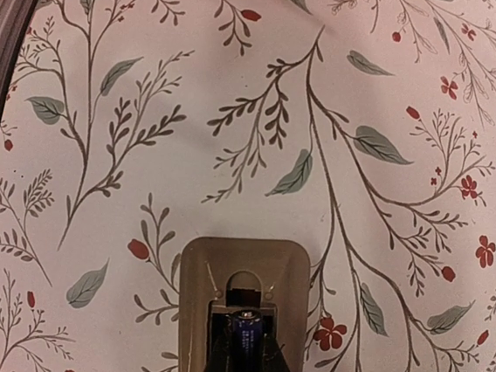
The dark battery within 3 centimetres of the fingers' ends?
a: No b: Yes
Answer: b
